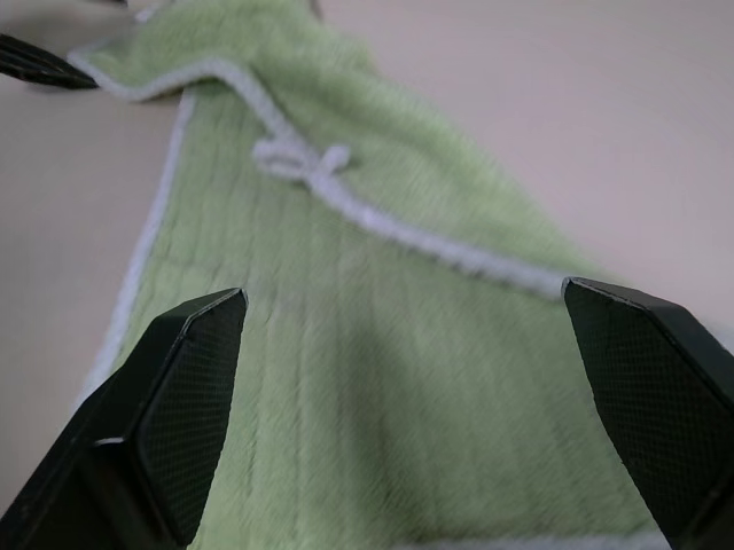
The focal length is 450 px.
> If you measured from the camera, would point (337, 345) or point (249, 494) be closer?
point (249, 494)
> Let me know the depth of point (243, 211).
19.9 cm
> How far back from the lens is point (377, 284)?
16.8 cm
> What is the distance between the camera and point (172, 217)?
20.3 cm
